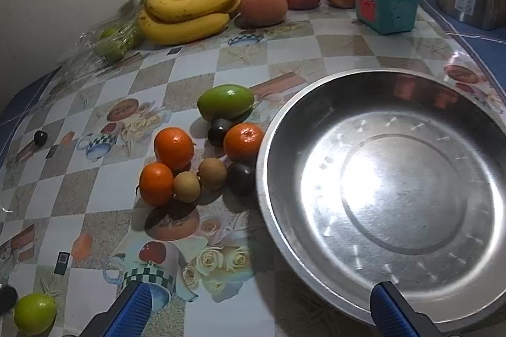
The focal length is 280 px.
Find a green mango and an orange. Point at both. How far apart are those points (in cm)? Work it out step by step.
Green mango: at (223, 100), depth: about 25.3 cm
Orange: at (243, 139), depth: about 22.2 cm
Difference across the image: about 5.2 cm
Depth difference = 25.3 - 22.2 = 3.1 cm
Total distance = sqrt(difference across the image^2 + depth difference^2) = sqrt(5.2^2 + 3.1^2) = 6.1 cm
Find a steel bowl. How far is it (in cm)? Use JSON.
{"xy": [386, 174], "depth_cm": 21.6}
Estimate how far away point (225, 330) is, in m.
0.183
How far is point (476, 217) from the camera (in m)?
0.180
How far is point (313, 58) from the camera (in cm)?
30.3
